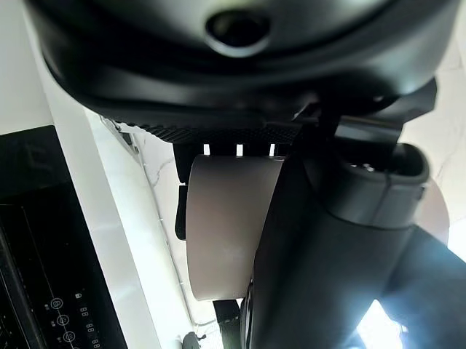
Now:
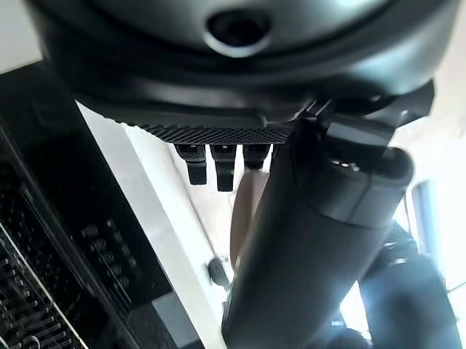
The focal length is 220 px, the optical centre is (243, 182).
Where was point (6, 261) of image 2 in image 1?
out of view
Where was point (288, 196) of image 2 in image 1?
on the gripper
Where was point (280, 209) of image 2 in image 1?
on the gripper
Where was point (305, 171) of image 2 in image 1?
on the gripper
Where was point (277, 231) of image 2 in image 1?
on the gripper
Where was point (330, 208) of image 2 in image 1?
on the gripper
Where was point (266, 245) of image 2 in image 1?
on the gripper
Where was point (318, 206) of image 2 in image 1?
on the gripper
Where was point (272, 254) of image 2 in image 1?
on the gripper
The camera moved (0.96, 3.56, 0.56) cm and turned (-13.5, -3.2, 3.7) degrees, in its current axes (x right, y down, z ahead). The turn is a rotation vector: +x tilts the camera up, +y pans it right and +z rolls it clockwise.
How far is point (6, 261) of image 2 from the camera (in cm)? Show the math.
Match in image 1: out of view, so can't triangulate
Estimated depth: about 35.0 cm
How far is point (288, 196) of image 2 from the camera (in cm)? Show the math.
Match in image 1: it moves with the camera, so can't triangulate
Estimated depth: about 6.6 cm
